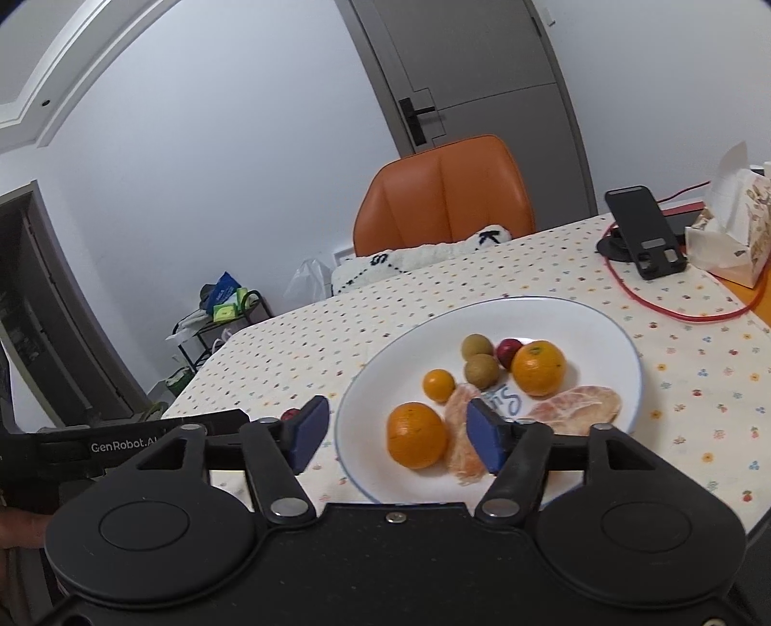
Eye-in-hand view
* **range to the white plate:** 21.5 centimeters
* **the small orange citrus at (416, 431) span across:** 3.7 centimeters
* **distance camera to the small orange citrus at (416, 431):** 21.0 centimeters
